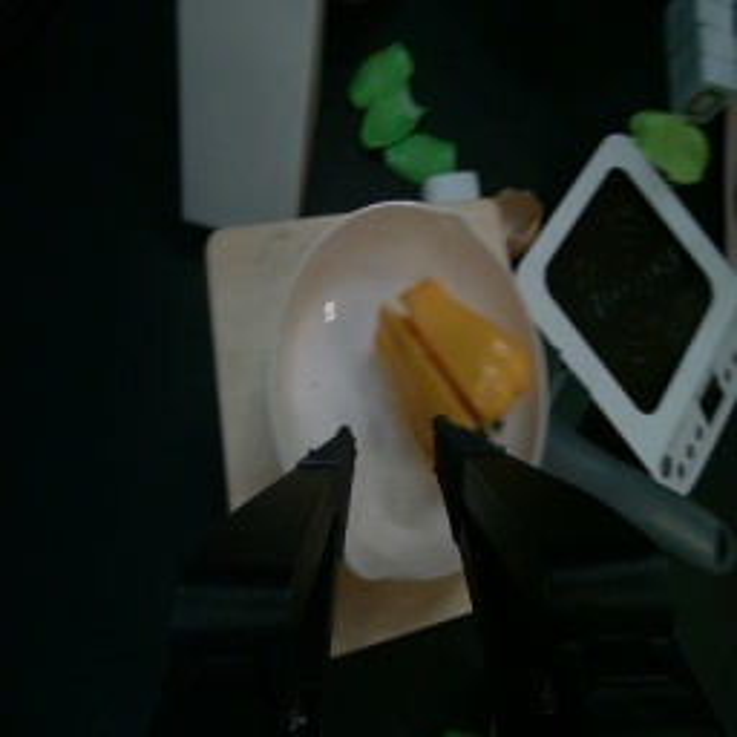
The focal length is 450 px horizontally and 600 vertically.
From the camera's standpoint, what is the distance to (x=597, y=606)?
71 millimetres

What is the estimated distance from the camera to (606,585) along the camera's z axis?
0.235ft

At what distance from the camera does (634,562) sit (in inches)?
2.87

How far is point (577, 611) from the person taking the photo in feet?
0.23

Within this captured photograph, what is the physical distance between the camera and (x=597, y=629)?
0.233ft
